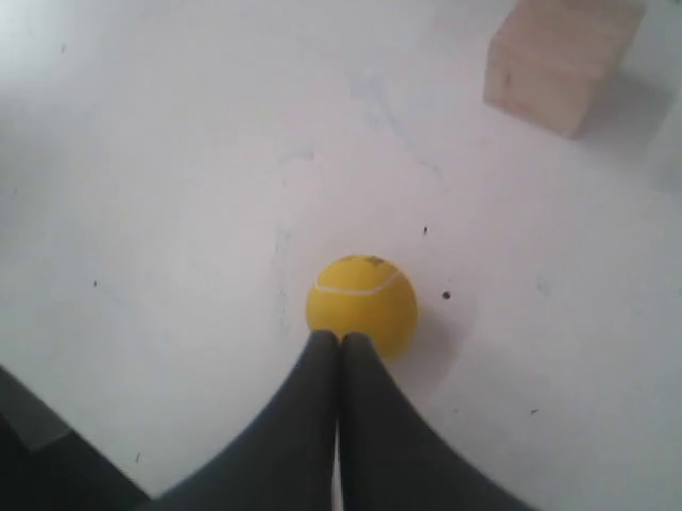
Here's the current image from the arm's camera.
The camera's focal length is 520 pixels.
Prompt: Looking at this photo, would you say point x=144, y=346 is nearer to the camera than point x=144, y=115?
A. Yes
B. No
Response: A

Prompt: How far is point x=547, y=468 from me, looking through this camera?
A. 1.454 m
B. 0.262 m
C. 0.463 m
D. 0.821 m
Response: B

Prompt: Along the viewing direction, how far away is point x=125, y=488?
A. 2.207 m
B. 0.587 m
C. 0.303 m
D. 1.138 m
Response: C

Prompt: What's the depth of point x=386, y=307 in this frame?
A. 0.666 m
B. 0.408 m
C. 0.250 m
Response: C

